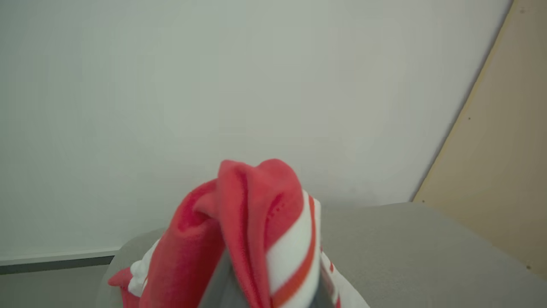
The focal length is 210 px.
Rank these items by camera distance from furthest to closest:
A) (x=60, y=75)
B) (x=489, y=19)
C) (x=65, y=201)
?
(x=489, y=19) → (x=65, y=201) → (x=60, y=75)

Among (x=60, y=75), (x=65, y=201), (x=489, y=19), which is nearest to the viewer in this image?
(x=60, y=75)

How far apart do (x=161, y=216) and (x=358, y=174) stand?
0.741 meters

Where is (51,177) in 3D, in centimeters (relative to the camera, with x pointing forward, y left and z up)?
(52.0, 57.6, -2.0)

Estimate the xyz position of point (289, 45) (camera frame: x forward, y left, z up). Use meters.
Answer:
(0.558, -0.046, 0.336)

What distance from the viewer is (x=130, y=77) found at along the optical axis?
485 millimetres

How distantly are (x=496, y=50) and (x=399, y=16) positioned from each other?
0.385m

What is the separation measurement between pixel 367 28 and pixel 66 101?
2.662 ft

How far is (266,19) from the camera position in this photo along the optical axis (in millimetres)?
516

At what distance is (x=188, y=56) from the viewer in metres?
0.504

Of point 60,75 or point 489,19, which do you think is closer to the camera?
point 60,75

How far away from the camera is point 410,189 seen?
1.008 metres

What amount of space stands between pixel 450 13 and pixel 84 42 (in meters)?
1.046

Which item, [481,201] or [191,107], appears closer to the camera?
[191,107]

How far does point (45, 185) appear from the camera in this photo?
0.523 m

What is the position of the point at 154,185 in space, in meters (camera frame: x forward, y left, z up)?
(0.616, 0.350, -0.046)

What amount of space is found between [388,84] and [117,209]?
0.958m

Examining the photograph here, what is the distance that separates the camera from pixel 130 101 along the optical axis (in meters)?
0.507

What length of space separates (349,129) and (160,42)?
0.612m

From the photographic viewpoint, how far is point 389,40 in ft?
2.076

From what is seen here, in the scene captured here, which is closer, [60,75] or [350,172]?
[60,75]

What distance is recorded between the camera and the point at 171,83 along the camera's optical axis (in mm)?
517

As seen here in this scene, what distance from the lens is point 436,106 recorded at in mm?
818
